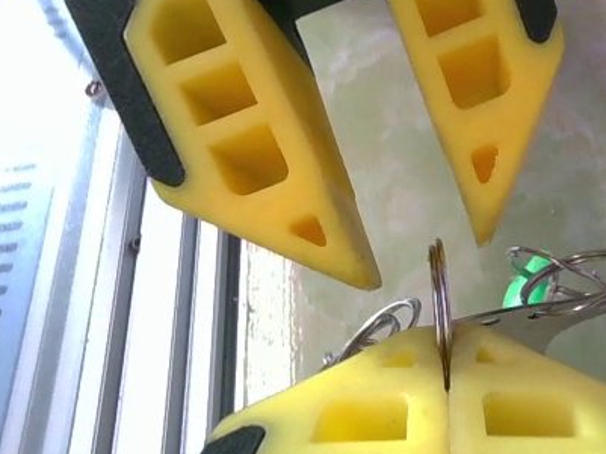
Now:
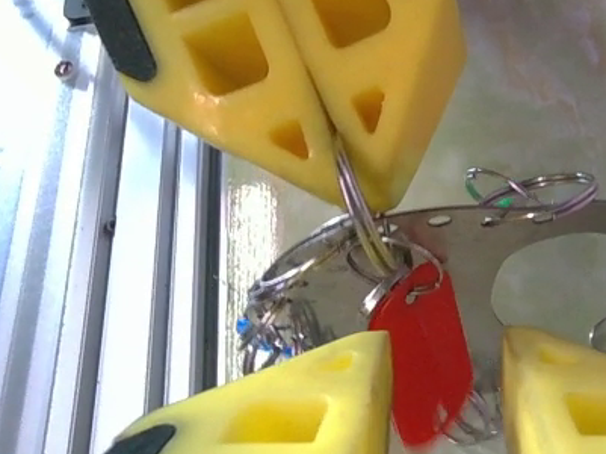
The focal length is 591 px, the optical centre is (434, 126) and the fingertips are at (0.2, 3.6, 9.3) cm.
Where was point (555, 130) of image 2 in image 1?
[572, 162]
